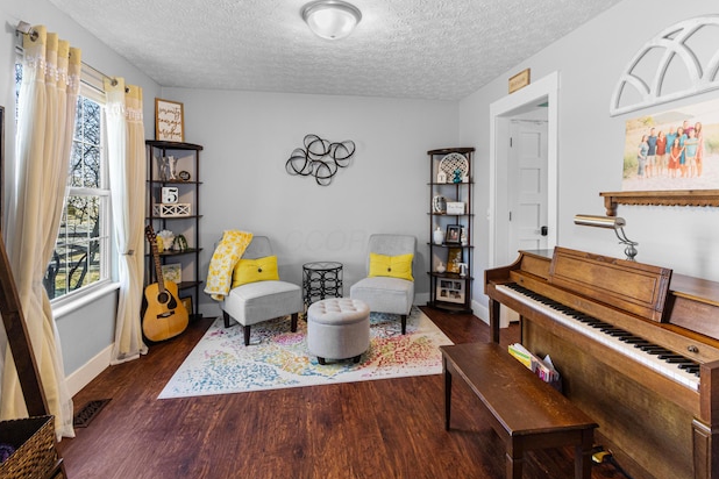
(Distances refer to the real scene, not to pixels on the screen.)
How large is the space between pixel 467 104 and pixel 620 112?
2192 millimetres

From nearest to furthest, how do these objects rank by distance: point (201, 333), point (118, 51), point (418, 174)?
point (118, 51)
point (201, 333)
point (418, 174)

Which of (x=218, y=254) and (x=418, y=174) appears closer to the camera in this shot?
(x=218, y=254)

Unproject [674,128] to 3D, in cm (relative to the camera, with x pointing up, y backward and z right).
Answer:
(58, -193, 165)

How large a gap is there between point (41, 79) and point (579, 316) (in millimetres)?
2993

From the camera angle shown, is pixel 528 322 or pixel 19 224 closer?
pixel 19 224

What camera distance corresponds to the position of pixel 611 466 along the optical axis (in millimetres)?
1764

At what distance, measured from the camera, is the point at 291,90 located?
13.0 ft

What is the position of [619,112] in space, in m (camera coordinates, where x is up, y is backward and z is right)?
(0.78, -2.26, 1.59)

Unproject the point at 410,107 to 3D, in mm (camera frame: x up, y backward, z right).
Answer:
(1551, -4329, 595)

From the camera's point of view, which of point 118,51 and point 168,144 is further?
point 168,144

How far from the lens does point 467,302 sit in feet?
13.7

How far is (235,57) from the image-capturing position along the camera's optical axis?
3101mm

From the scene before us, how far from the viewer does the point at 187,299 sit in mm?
3833

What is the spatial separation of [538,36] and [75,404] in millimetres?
4028

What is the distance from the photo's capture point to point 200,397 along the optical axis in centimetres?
240

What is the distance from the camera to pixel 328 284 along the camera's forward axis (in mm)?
4236

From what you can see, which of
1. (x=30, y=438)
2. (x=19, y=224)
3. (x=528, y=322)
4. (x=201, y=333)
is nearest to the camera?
(x=30, y=438)

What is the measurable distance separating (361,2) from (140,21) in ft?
4.95

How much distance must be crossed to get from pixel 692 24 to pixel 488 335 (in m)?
2.62

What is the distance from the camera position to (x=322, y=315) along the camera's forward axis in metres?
2.80

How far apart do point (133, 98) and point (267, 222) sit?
1702mm

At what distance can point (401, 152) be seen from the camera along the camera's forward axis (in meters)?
4.36
